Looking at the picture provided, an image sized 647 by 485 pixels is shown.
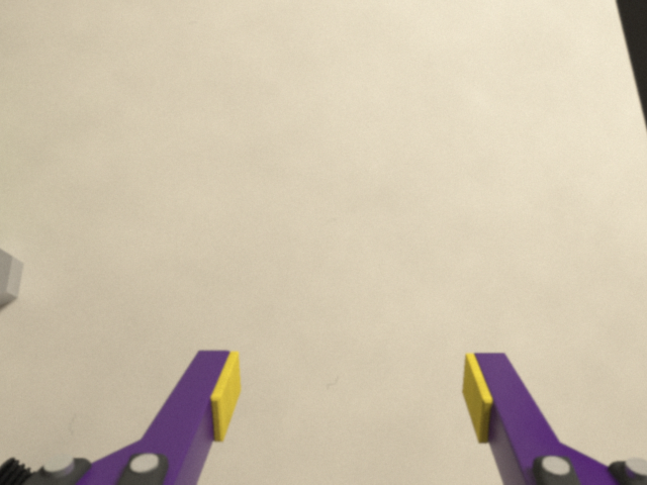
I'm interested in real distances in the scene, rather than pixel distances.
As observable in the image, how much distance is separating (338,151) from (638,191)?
5.34 inches

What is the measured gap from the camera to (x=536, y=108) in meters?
0.236

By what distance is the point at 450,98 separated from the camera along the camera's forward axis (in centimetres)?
22.9

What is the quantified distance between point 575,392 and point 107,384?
16.7 cm

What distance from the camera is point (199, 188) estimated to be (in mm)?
200

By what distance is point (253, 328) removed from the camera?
0.624ft

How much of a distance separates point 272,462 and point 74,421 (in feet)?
0.205

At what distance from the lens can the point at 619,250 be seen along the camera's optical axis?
0.735 ft

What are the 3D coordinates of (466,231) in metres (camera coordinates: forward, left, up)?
(0.214, -0.057, 0.004)

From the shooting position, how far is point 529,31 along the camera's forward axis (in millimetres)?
247

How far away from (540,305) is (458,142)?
7.4cm

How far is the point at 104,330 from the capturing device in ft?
0.598

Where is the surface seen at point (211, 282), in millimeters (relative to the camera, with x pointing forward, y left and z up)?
(192, 38, -14)

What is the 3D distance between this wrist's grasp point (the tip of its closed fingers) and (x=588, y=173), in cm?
15.4

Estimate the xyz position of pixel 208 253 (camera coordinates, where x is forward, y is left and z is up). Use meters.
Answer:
(0.195, 0.040, -0.004)

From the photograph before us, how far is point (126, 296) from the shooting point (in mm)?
186

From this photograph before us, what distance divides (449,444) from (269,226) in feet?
0.330

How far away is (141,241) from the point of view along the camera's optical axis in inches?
7.56
